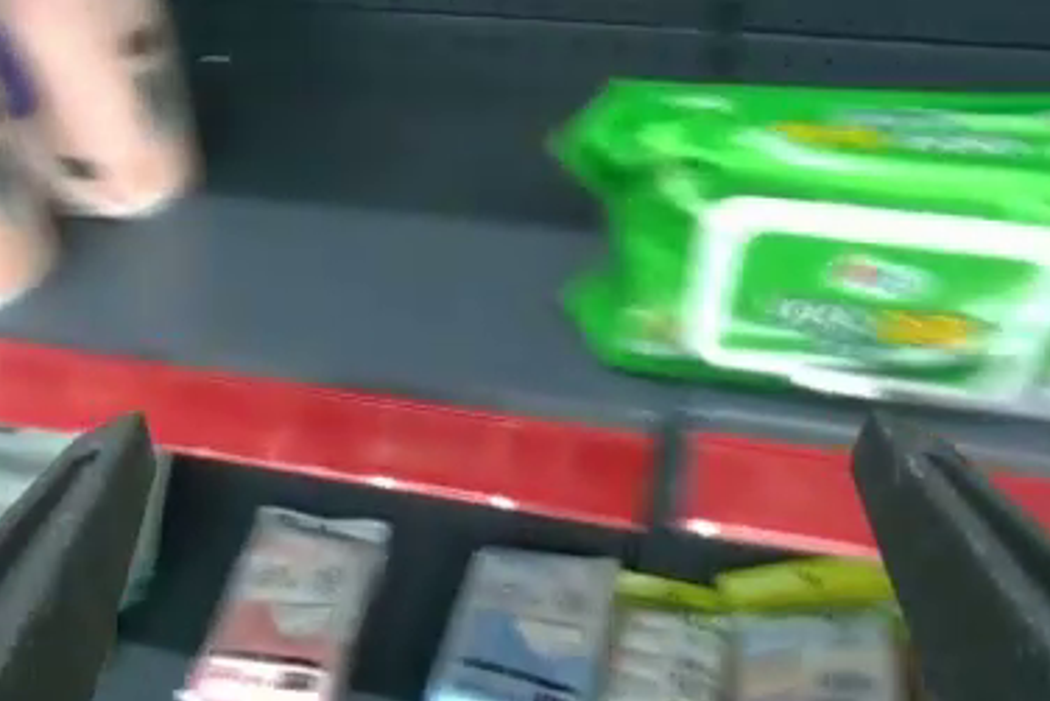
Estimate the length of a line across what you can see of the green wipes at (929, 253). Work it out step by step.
True span ~ 11.1 cm
Opposite edges: (927, 404), (932, 94)
Span in pixels = sqrt((932 - 927)**2 + (404 - 94)**2) = 310 px
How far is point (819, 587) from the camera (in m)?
0.73
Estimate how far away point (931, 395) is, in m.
0.34
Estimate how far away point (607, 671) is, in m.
0.73
